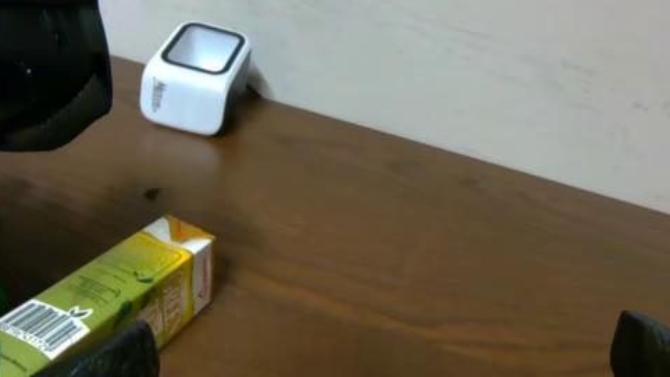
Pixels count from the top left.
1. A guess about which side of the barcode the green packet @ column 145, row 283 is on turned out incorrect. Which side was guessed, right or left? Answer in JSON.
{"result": "left"}
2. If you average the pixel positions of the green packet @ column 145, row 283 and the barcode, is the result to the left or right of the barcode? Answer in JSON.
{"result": "right"}
